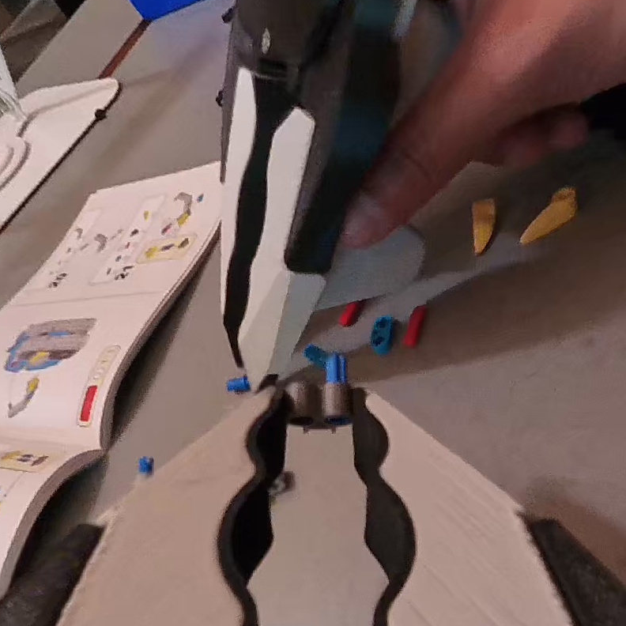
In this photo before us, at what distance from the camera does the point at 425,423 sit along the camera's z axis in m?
0.203

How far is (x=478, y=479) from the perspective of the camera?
0.100 metres

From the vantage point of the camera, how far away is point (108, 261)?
1.196 ft

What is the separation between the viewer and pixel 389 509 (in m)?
0.096

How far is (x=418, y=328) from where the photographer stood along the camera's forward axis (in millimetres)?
228

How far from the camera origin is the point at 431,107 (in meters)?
0.188

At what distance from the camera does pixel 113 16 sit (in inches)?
27.14
